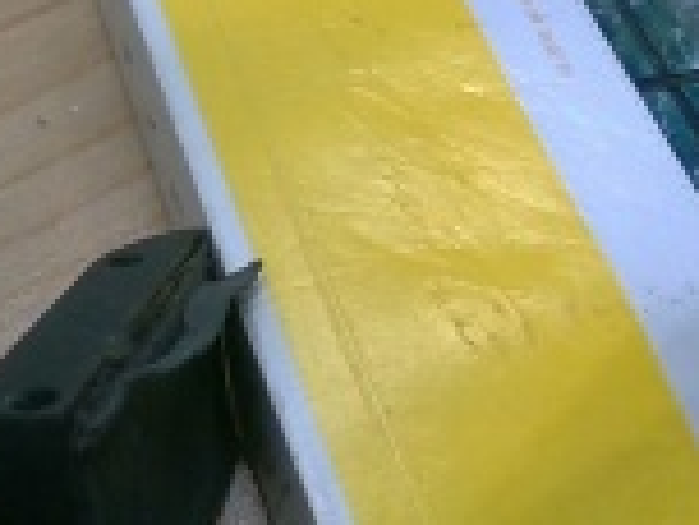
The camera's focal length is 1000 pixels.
The photo places the point at column 85, row 495 at a depth of seven centimetres.
Along the camera's viewing axis, the point at column 232, row 112 is eleven centimetres out.
The camera is separated from the point at column 393, row 99 by twelve centimetres.
Along the camera's viewing axis, the point at column 310, row 62 is twelve centimetres out.
The distance from the point at column 319, row 140 to the point at column 310, row 62 is one centimetre.
Between the point at column 135, row 439 and the point at column 282, row 485, the one closer to the camera is the point at column 135, row 439.
The point at column 282, row 485 lies at a distance from the point at column 85, row 495 of about three centimetres.
Relative to the camera, the point at column 319, row 140 sits at a depth of eleven centimetres.
